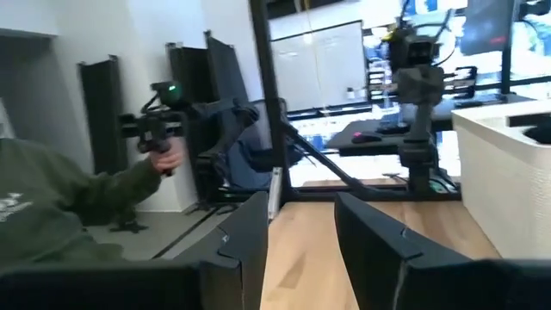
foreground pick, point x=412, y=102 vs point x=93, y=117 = point x=412, y=102
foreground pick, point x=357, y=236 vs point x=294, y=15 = point x=357, y=236
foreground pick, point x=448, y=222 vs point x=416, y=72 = point x=416, y=72
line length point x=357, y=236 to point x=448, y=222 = 0.61 metres
